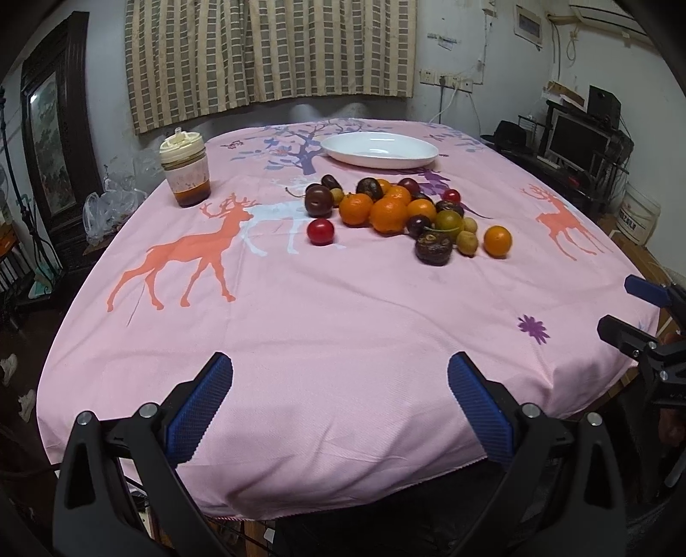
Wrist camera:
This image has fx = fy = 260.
Give me the range from the camera to the point at (131, 176).
[1] 1436 mm
[2] 2085 mm
[3] 3029 mm
[4] 988 mm
4
Seen from the camera, which is farther off, the red plum at (320, 232) or the lidded jar at (185, 174)?
[1] the lidded jar
[2] the red plum
1
What's the distance to the empty white oval plate at (380, 149) from the camera position?
[1] 166 mm
[2] 572 mm
[3] 251 mm
[4] 379 mm
2
What is the distance between the camera and the point at (563, 315)?
[1] 365 mm
[2] 102 mm
[3] 193 mm
[4] 691 mm
3
Report the depth value at the point at (448, 195).
[1] 180 mm
[2] 354 mm
[3] 696 mm
2
What is the distance between the camera and the point at (210, 296)?
[1] 345 mm
[2] 238 mm
2
